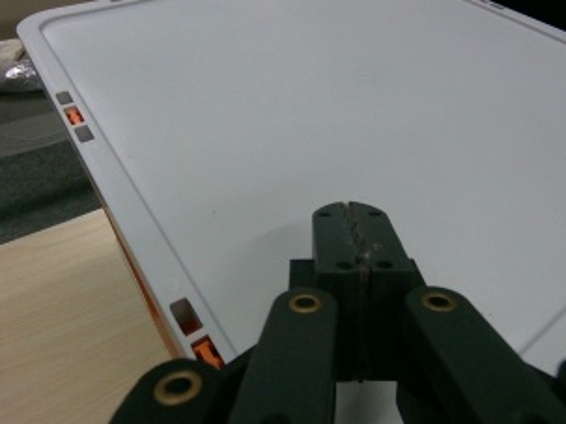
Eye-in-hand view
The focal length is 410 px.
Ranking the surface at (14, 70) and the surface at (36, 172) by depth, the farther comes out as the surface at (14, 70).
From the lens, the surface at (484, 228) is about 12cm away.
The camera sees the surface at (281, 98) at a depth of 17cm.
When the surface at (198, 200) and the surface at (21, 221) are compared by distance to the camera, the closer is the surface at (198, 200).
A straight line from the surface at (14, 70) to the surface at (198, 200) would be 189cm long.
